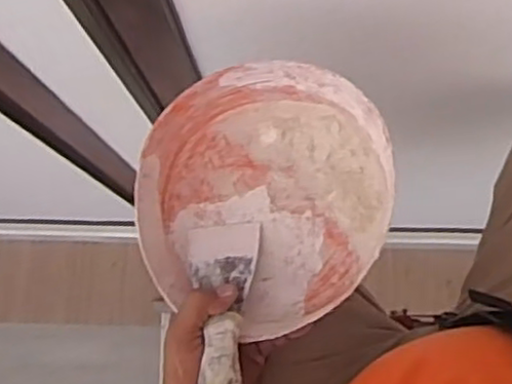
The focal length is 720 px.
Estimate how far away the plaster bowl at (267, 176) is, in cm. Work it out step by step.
Opposite edges: (266, 60), (264, 340)
Real size ≈ 22.8 cm
Size in pixels = √((266 − 264)² + (340 − 60)²) = 280 px
Depth = focal length × real size / size in pixels = 720 × 22.8 / 280 = 58.6 cm
